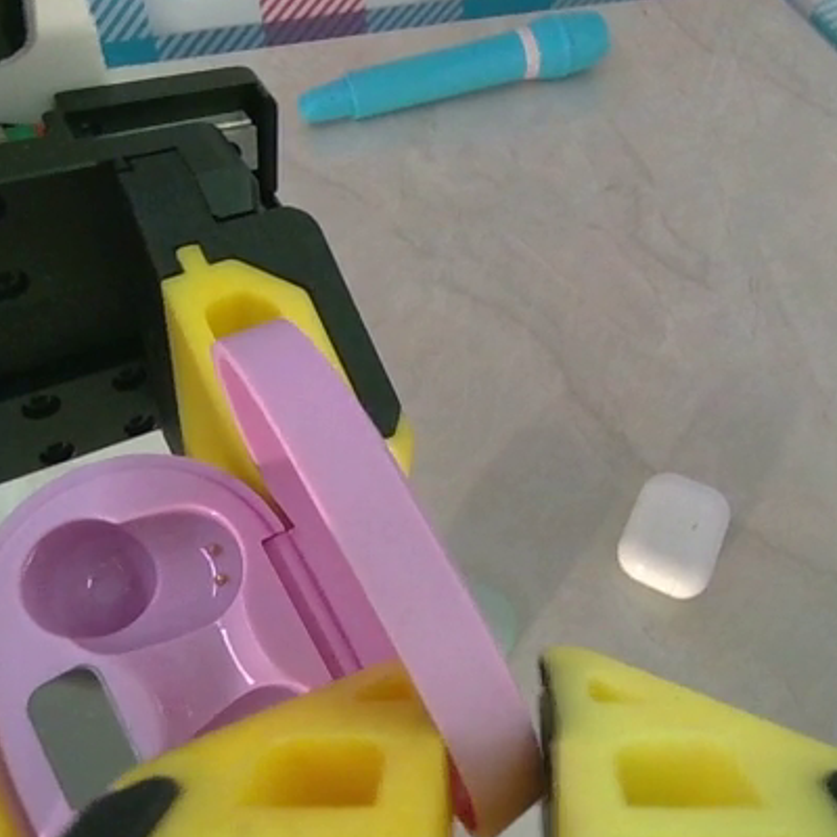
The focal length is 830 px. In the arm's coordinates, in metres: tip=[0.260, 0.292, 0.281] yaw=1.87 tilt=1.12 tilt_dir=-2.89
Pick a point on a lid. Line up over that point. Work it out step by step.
Lid: at (363, 528)
Spot straight below the gripper: (501, 691)
Offset right in the image ~ -0.015 m
Offset up in the image ~ 0.005 m
Image right, in the arm's axes = (cos(yaw), sin(yaw)) = (cos(1.87), sin(1.87)) = (-0.295, 0.956)
Image up, in the arm's axes = (-sin(yaw), cos(yaw)) = (-0.956, -0.295)
Move = offset right * image right + offset up * image up = -0.015 * (-0.295, 0.956) + 0.005 * (-0.956, -0.295) = (0.000, -0.016) m
Target = tip + move = (0.260, 0.292) + (0.000, -0.016) = (0.260, 0.276) m
Length of the move = sqrt(0.000**2 + (-0.016)**2) = 0.016 m
Lined up before the move (within 0.02 m)? 0.016 < 0.02, so yes
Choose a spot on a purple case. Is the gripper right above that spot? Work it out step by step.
Purple case: at (124, 609)
Spot straight below the gripper: (501, 691)
Offset right in the image ~ -0.047 m
Offset up in the image ~ 0.011 m
Image right, in the arm's axes = (cos(yaw), sin(yaw)) = (cos(1.87), sin(1.87)) = (-0.295, 0.956)
Image up, in the arm's axes = (-sin(yaw), cos(yaw)) = (-0.956, -0.295)
Move = offset right * image right + offset up * image up = -0.047 * (-0.295, 0.956) + 0.011 * (-0.956, -0.295) = (0.003, -0.048) m
Target = tip + move = (0.260, 0.292) + (0.003, -0.048) = (0.263, 0.244) m
Length of the move = sqrt(0.003**2 + (-0.048)**2) = 0.048 m
Lined up (within 0.02 m)? 0.048 >= 0.02, so no
